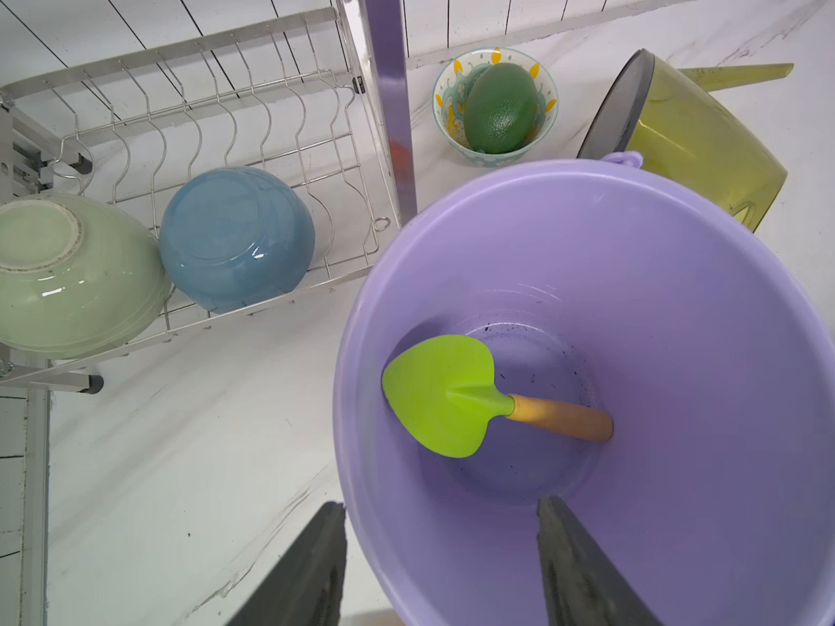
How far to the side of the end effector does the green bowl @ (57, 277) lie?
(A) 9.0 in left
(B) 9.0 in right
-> (A) 9.0 in left
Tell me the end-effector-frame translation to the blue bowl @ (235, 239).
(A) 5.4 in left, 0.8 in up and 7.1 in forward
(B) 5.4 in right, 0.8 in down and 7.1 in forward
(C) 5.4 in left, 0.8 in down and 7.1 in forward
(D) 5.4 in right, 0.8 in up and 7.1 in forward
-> (A) 5.4 in left, 0.8 in up and 7.1 in forward
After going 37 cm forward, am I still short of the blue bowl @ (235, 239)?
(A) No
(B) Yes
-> (A) No
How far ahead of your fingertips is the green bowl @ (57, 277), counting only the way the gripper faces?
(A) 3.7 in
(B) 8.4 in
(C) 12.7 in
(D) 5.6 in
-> (D) 5.6 in
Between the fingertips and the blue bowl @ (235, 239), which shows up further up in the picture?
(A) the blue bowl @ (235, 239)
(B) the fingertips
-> (A) the blue bowl @ (235, 239)
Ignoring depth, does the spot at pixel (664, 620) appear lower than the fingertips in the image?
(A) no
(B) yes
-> (B) yes
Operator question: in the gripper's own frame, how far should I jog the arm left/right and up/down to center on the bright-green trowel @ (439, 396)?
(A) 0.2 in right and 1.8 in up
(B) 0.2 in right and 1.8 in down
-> (B) 0.2 in right and 1.8 in down
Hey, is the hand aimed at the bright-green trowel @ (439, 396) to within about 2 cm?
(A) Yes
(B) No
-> (B) No
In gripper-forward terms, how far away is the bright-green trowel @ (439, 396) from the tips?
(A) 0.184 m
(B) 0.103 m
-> (B) 0.103 m
